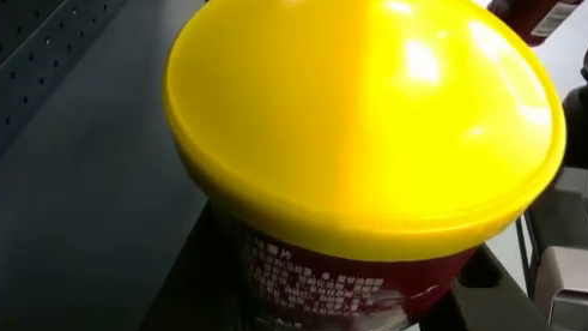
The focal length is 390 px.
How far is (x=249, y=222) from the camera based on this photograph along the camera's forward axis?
0.06m

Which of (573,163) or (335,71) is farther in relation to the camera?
(573,163)

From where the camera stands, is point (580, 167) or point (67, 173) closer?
point (67, 173)

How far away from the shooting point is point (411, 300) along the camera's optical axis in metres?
0.07

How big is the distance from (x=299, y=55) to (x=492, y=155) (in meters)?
0.03

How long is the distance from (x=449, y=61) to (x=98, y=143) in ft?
1.01

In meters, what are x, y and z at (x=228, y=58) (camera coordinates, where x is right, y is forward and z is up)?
(-0.010, 0.063, 0.017)

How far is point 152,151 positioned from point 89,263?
0.327 ft

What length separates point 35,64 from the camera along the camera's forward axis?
333mm

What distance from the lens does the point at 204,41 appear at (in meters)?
0.07

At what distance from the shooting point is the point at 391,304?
0.07 metres

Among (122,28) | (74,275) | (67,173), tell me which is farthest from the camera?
(122,28)

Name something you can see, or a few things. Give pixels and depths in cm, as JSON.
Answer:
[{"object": "maroon can", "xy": [362, 118], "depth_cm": 5.7}]

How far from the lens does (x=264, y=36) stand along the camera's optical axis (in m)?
0.07

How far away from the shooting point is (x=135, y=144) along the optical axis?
1.038ft

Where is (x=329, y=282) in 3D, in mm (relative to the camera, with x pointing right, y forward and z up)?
(6, 61, -18)

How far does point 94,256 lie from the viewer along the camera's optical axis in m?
0.25

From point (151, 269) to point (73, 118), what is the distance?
0.536ft
